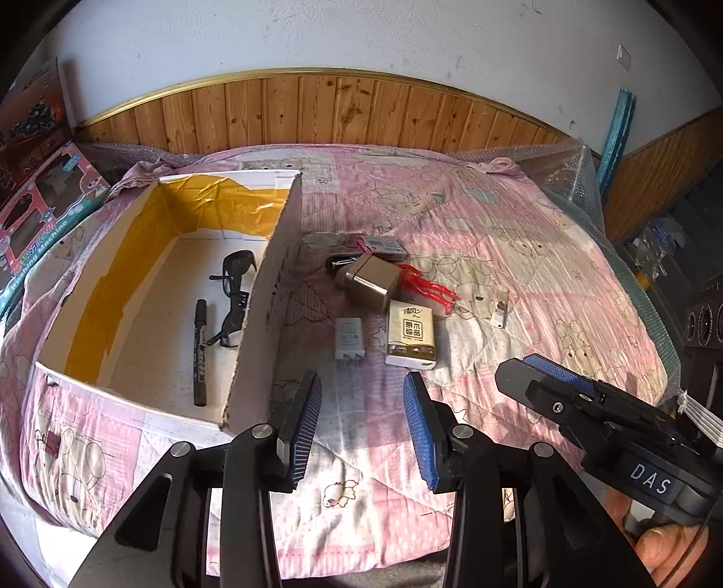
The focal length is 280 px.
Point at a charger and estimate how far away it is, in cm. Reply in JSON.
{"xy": [349, 337], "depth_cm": 29.7}
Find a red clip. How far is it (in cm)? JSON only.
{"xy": [427, 287], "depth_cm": 37.8}
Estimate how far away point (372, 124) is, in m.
0.618
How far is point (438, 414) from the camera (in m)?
0.091
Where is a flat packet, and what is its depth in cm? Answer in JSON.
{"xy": [384, 246], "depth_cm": 38.7}
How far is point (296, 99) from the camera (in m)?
0.529
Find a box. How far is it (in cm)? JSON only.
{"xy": [267, 289], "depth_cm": 22.4}
